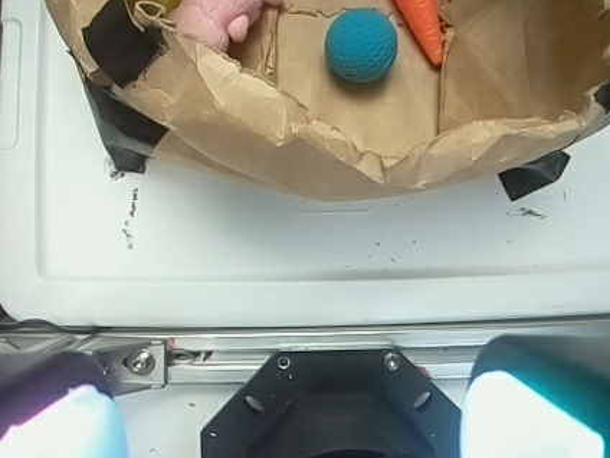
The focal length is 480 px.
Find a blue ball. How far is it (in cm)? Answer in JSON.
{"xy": [358, 43], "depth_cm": 26.0}
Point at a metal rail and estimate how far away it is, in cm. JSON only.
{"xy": [442, 349], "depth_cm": 27.7}
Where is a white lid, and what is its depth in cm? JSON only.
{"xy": [344, 251], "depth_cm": 28.2}
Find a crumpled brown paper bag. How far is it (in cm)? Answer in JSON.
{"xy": [314, 149], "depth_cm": 15.9}
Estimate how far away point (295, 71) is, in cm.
28.8
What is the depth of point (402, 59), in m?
0.29
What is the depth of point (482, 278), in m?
0.28
